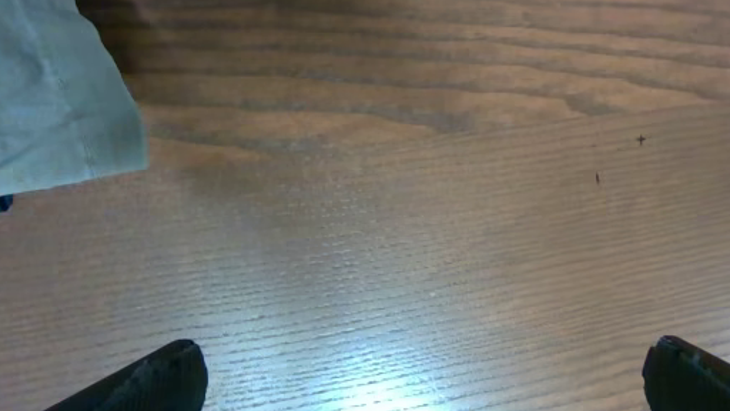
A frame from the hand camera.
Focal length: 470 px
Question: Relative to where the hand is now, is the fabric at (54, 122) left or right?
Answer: left

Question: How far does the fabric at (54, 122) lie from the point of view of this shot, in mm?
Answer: 140 millimetres

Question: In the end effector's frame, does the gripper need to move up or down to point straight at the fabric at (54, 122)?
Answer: up

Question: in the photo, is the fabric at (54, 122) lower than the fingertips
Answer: no

